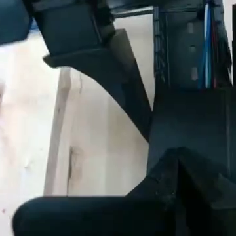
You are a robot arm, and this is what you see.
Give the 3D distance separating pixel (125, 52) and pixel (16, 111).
0.102 metres
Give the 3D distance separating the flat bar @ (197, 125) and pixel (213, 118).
0.009 metres
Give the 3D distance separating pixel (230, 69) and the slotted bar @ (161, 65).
0.039 metres
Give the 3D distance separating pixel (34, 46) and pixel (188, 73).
0.133 metres
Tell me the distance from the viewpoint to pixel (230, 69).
0.112 metres
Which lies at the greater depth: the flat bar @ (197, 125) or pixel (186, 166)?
The flat bar @ (197, 125)
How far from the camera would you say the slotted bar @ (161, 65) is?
0.120 metres
